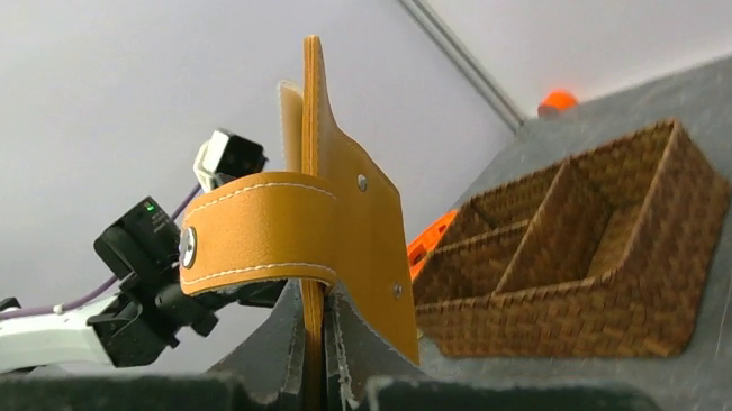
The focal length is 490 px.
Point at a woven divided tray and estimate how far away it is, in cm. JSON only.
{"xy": [617, 276], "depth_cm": 31.5}
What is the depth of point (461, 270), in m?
0.563
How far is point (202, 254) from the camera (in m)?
0.106
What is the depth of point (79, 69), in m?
0.807
